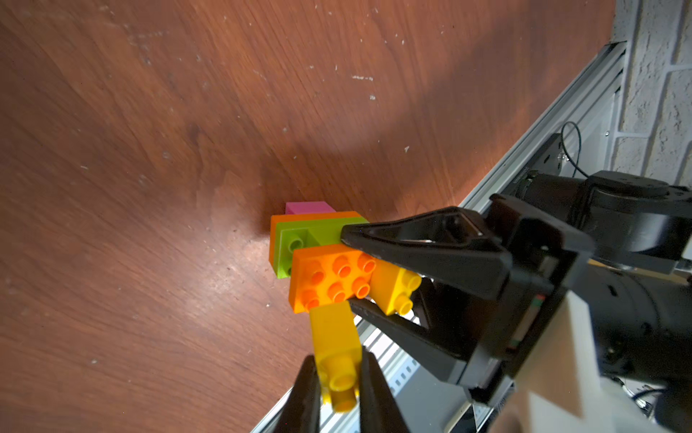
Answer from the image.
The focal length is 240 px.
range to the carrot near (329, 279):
14 cm
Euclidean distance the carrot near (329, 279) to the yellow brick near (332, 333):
6 cm
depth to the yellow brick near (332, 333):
8 cm
